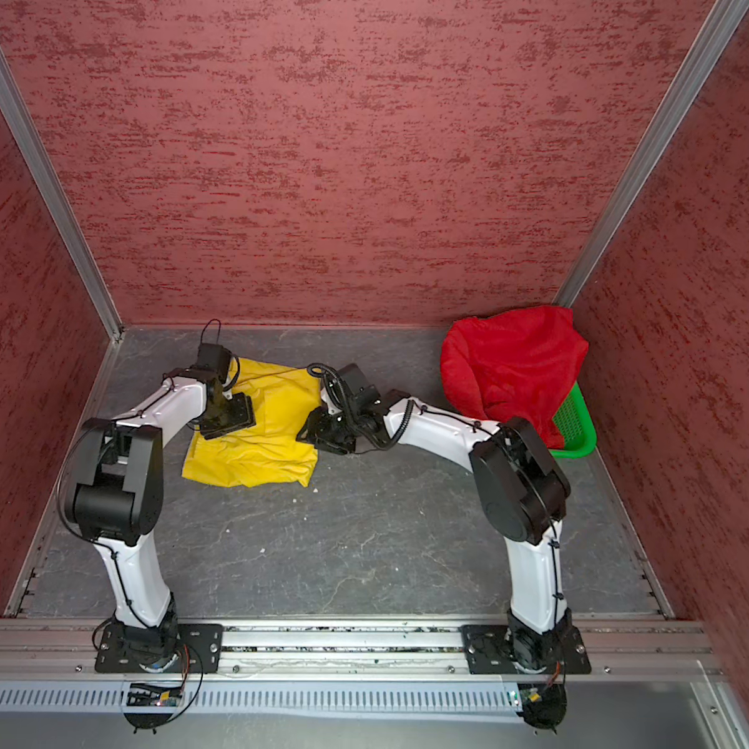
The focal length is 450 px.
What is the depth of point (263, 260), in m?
1.101
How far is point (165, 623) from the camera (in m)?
0.665
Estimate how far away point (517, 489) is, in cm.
52.9
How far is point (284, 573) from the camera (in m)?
0.834
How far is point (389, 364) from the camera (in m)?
1.164
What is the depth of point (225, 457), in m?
0.946
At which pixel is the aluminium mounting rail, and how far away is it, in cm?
(620, 647), 77.0 cm
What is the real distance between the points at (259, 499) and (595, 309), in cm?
90.3
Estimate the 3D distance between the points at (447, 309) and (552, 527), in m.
0.754
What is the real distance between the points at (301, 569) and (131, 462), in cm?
45.7
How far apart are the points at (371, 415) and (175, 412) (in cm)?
30.2
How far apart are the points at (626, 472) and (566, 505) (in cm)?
54.0
